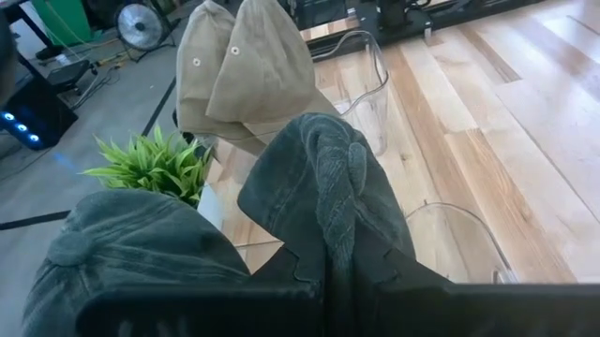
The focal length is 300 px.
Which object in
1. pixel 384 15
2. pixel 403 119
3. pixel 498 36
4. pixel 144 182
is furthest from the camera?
pixel 384 15

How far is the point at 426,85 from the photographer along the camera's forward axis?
48.3 centimetres

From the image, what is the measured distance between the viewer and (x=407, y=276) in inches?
2.38

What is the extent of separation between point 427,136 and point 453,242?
0.530ft

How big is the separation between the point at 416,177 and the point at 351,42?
38.3cm

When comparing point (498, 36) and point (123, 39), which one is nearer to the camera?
point (498, 36)

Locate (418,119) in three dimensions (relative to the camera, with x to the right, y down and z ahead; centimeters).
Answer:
(16.7, -7.5, 43.3)

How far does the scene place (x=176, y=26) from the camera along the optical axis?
4.39m

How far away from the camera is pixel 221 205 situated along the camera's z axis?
0.42m

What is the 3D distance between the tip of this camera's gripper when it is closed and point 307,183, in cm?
2.1

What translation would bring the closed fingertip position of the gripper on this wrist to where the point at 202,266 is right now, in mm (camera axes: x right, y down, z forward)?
(-66, 35, 62)

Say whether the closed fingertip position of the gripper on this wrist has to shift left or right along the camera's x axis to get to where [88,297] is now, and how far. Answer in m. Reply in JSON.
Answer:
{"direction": "left", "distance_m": 0.097}

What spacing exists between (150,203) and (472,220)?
0.30 m

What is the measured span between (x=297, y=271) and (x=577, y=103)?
1.550ft

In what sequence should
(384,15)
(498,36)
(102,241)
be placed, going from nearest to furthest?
(102,241), (498,36), (384,15)

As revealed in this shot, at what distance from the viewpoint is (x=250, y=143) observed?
38.3 centimetres

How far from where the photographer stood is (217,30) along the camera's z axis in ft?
1.10

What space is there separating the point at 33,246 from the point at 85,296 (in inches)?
95.37

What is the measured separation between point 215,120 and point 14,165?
358.7 centimetres

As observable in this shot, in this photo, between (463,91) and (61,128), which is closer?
(463,91)

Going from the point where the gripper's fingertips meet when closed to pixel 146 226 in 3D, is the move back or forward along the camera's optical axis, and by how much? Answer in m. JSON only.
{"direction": "forward", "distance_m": 0.055}

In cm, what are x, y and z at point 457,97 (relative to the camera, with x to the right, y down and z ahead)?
(22.7, -10.8, 44.2)

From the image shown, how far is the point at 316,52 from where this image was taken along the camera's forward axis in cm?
64.9

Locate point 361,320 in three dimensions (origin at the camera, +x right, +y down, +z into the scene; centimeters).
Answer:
(1.4, 3.5, 7.2)

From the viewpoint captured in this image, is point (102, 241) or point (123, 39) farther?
point (123, 39)

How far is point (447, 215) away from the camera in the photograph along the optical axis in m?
0.32

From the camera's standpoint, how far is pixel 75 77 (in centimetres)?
339.3
